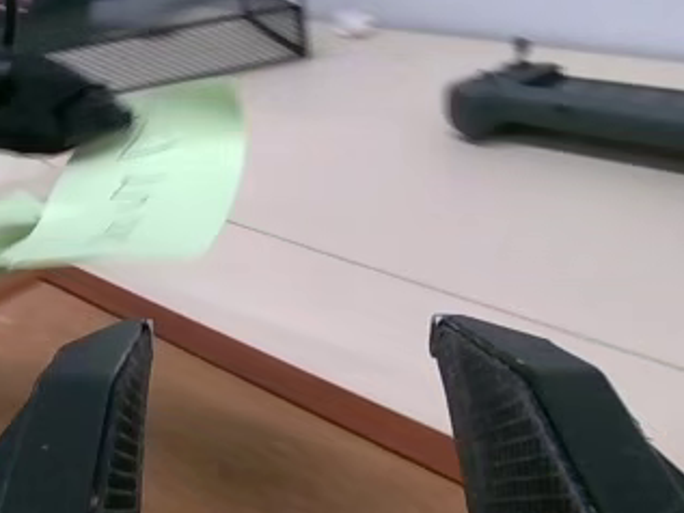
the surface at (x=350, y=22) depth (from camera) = 81.7 centimeters.
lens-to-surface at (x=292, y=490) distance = 28.3 centimeters.
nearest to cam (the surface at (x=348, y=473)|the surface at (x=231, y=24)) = The surface at (x=348, y=473).
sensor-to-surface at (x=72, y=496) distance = 6.2 centimeters.
